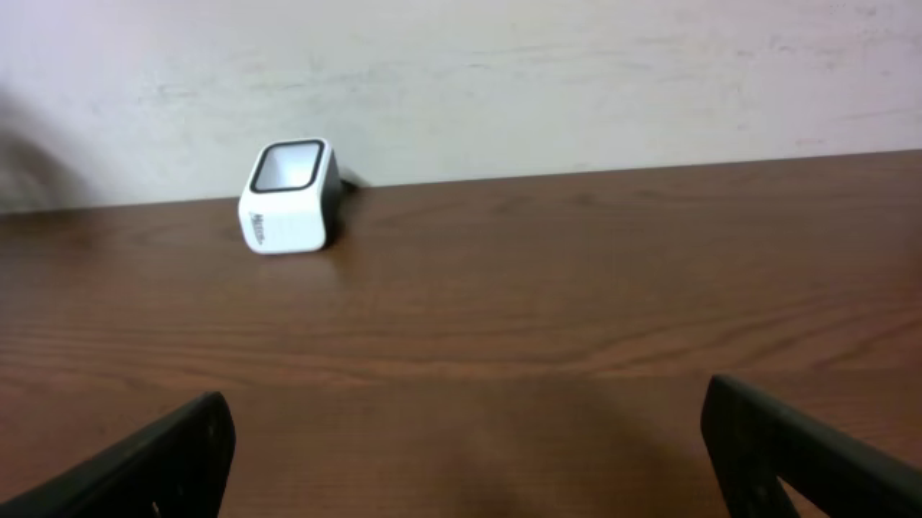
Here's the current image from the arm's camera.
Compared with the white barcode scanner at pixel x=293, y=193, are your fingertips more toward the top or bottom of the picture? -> bottom
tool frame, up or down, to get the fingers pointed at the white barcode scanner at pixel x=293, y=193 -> down
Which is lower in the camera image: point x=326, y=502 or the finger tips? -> point x=326, y=502
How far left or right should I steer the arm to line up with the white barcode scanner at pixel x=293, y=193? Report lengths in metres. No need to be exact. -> 0.17 m left
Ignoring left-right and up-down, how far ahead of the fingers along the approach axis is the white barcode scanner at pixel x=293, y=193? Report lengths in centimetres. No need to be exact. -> 38 cm
